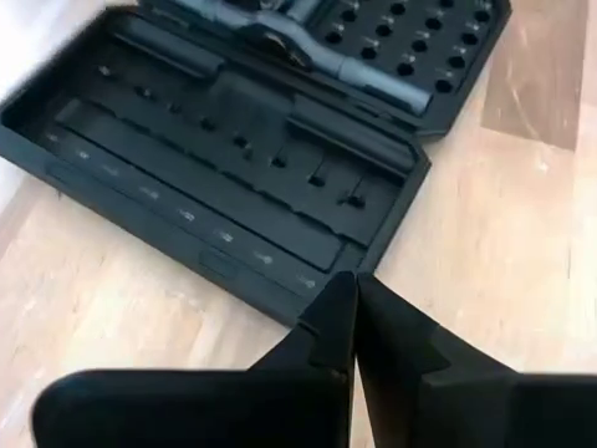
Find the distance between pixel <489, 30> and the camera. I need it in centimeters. Somewhere near 20.4 cm.
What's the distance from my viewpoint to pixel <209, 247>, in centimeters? Looks like 15.3 cm.
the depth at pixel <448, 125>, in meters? 0.180 m.
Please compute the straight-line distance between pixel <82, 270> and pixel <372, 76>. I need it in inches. That's roughly 5.9 in.
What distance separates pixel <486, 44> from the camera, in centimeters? Around 20.0 cm.
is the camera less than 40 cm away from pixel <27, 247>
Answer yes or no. Yes
